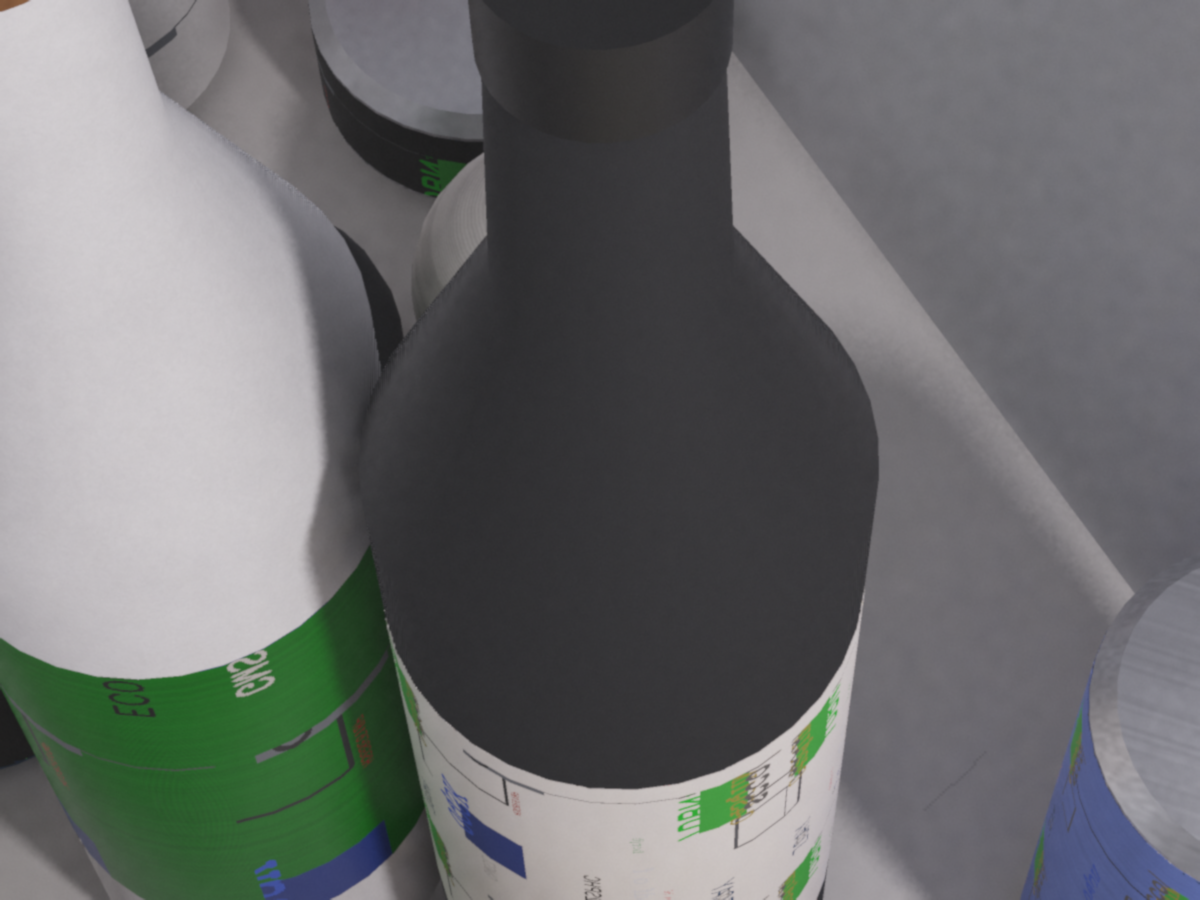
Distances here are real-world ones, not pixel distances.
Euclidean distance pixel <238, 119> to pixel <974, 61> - 20 centimeters.
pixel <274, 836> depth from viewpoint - 49 centimeters.
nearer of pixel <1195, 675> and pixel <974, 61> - Pixel <1195, 675>.
